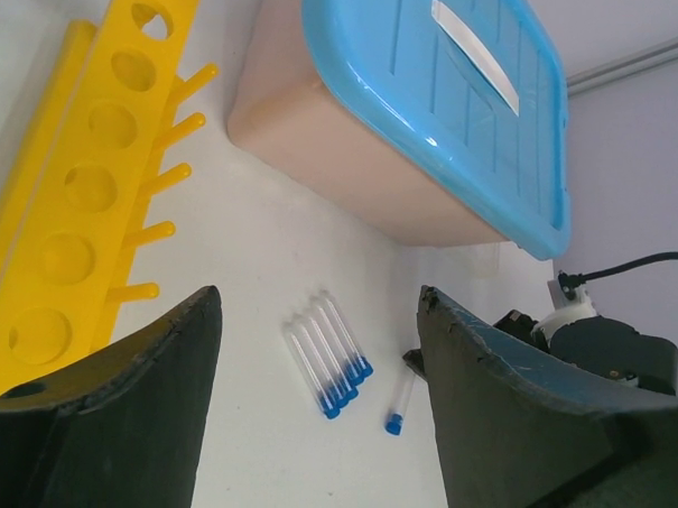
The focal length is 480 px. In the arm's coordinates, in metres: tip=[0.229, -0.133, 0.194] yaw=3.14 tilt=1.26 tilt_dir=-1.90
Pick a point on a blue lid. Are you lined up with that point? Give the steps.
Blue lid: at (435, 54)
Spot straight below the gripper: (90, 328)
Error right in the picture ≈ 0.150 m
Error up in the picture ≈ 0.181 m
Picture right, in the arm's axes = (cos(yaw), sin(yaw)) = (cos(3.14), sin(3.14)) = (-1.000, 0.002)
Picture up, in the arm's axes = (-sin(yaw), cos(yaw)) = (-0.002, -1.000)
Move = error right × picture right + error up × picture up = 0.150 × (-1.000, 0.002) + 0.181 × (-0.002, -1.000) = (-0.150, -0.181) m
Goal = tip + move = (0.229, -0.133) + (-0.150, -0.181) = (0.079, -0.314) m
Length of the move = √((-0.150)² + (-0.181)²) = 0.235 m
Lined up (within 0.02 m)? 0.235 ≥ 0.02, so no
